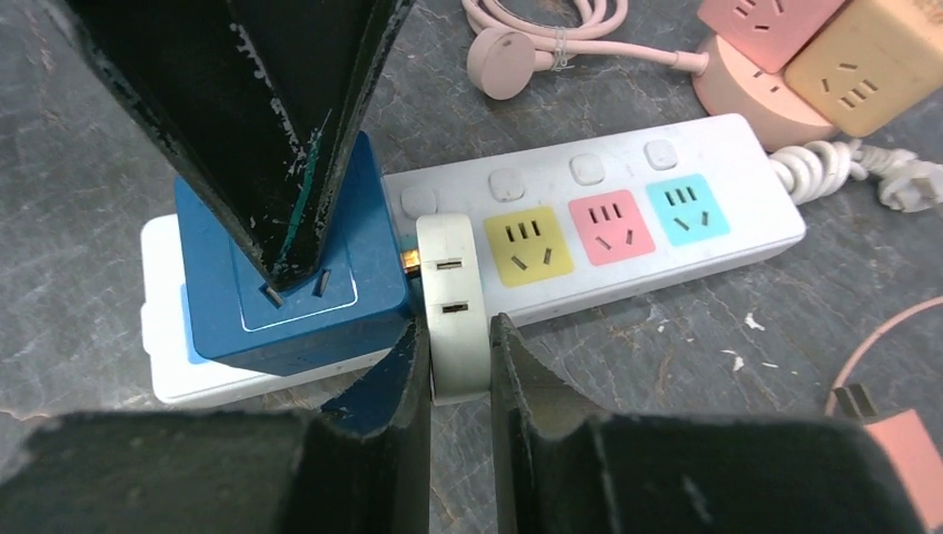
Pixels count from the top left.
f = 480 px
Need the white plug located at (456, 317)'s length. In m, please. 0.053
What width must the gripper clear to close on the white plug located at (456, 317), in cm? 1.6
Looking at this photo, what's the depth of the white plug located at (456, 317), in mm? 131
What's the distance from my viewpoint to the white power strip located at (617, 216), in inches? 8.8
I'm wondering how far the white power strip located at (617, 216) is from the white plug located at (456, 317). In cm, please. 12.4
